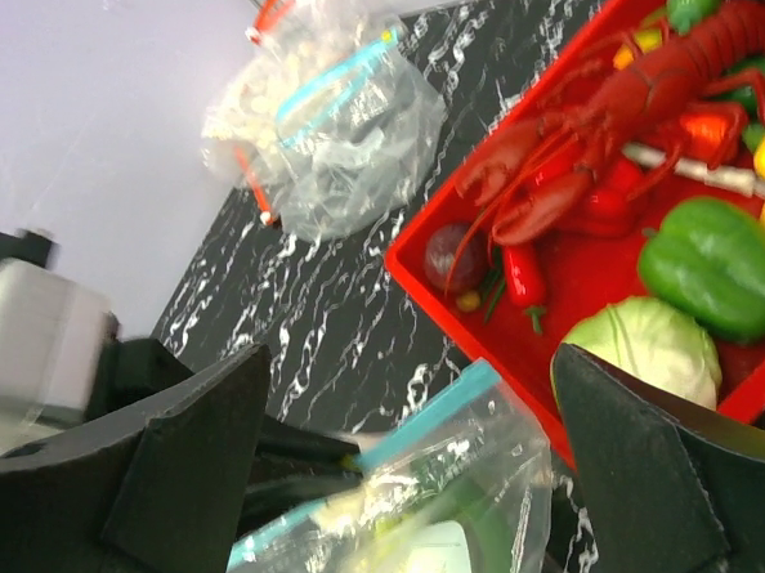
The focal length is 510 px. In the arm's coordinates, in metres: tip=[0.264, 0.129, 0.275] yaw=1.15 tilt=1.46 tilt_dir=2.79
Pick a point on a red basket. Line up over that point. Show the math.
Red basket: pixel (590, 272)
Where the gripper would land: (628, 493)
Offset right in the picture ≈ 0.010 m (measured parallel to the ground, though from here the point appears left of the landing spot)
Offset up in the picture ≈ 0.170 m
Picture right, in the arm's axes = (cos(yaw), sin(yaw)) = (cos(1.15), sin(1.15)) = (0.408, 0.913)
Picture up, in the arm's axes = (-sin(yaw), cos(yaw)) = (-0.913, 0.408)
Move = offset right × picture right + offset up × picture up = 0.010 × (0.408, 0.913) + 0.170 × (-0.913, 0.408) = (-0.151, 0.078) m
New position = tip + move = (0.264, 0.129) + (-0.151, 0.078) = (0.113, 0.207) m
Distance to move = √((-0.151)² + 0.078²) = 0.170 m
Lined up before moving (within 0.02 m)? 0.170 ≥ 0.02, so no
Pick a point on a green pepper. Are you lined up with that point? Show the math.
Green pepper: pixel (714, 263)
Where the gripper would land: (628, 493)
Offset right in the picture ≈ 0.092 m
Offset up in the picture ≈ 0.109 m
Picture right, in the arm's axes = (cos(yaw), sin(yaw)) = (cos(1.15), sin(1.15)) = (0.408, 0.913)
Picture up, in the arm's axes = (-sin(yaw), cos(yaw)) = (-0.913, 0.408)
Move = offset right × picture right + offset up × picture up = 0.092 × (0.408, 0.913) + 0.109 × (-0.913, 0.408) = (-0.062, 0.128) m
New position = tip + move = (0.264, 0.129) + (-0.062, 0.128) = (0.202, 0.257) m
Distance to move = √((-0.062)² + 0.128²) = 0.142 m
Lined up (within 0.02 m)? 0.142 ≥ 0.02, so no
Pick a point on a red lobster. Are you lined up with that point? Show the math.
Red lobster: pixel (642, 98)
Where the gripper would land: (628, 493)
Offset right in the picture ≈ 0.086 m
Offset up in the picture ≈ 0.242 m
Picture right, in the arm's axes = (cos(yaw), sin(yaw)) = (cos(1.15), sin(1.15)) = (0.408, 0.913)
Picture up, in the arm's axes = (-sin(yaw), cos(yaw)) = (-0.913, 0.408)
Move = offset right × picture right + offset up × picture up = 0.086 × (0.408, 0.913) + 0.242 × (-0.913, 0.408) = (-0.186, 0.177) m
New position = tip + move = (0.264, 0.129) + (-0.186, 0.177) = (0.078, 0.306) m
Distance to move = √((-0.186)² + 0.177²) = 0.257 m
Lined up (within 0.02 m)? 0.257 ≥ 0.02, so no
